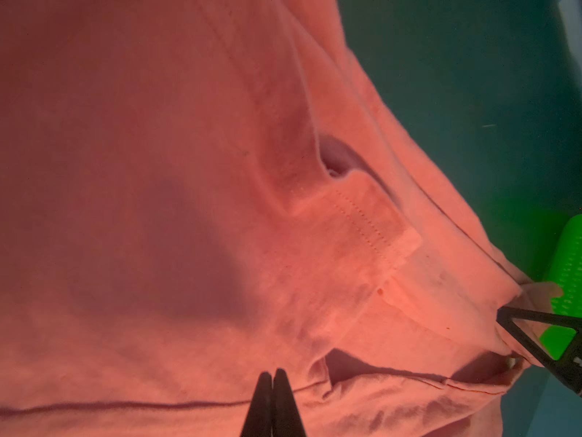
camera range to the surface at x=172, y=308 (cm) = 10.2
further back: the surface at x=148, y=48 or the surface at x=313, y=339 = surface at x=313, y=339
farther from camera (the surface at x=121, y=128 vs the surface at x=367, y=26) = surface at x=367, y=26
